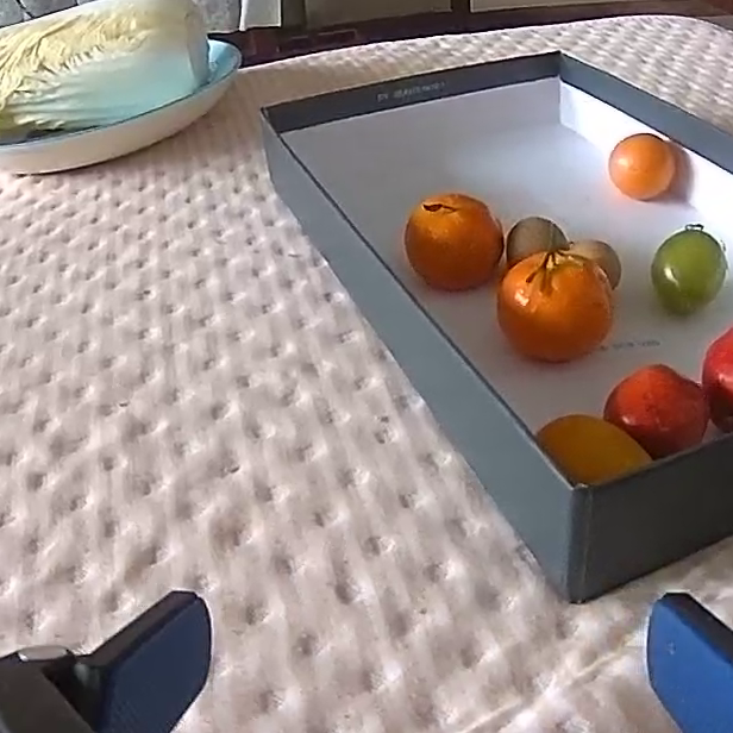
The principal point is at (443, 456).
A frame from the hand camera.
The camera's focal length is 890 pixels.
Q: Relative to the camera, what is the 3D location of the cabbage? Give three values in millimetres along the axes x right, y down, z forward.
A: -189, -203, 478
